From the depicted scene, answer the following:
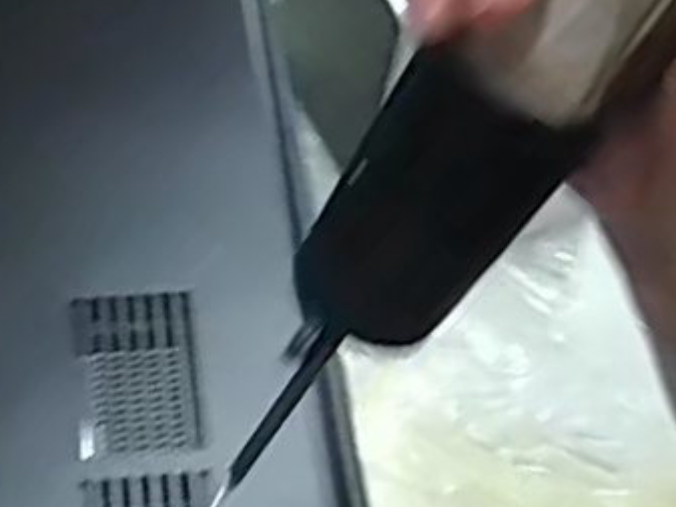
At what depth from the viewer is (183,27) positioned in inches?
18.78

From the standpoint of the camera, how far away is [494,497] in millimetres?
564

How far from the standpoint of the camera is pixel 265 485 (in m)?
0.34

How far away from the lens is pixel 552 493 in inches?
22.39

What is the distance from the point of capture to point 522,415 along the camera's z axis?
58.6 centimetres

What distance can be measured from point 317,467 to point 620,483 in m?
0.28

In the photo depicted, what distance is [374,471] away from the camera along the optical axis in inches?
22.02

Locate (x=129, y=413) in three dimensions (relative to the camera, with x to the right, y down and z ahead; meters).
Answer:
(-0.066, 0.051, 0.346)

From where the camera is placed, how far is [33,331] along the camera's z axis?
361mm

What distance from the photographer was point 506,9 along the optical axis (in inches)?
6.48

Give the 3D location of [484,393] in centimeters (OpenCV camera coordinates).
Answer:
(7.5, 7.3, 58.7)

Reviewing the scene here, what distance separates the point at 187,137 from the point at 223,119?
0.63 inches

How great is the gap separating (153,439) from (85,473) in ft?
0.08

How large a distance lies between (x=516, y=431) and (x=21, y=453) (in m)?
0.31

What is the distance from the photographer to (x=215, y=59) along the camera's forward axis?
1.567 ft

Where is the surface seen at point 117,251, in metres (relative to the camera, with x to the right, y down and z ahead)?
(-0.079, -0.001, 0.395)
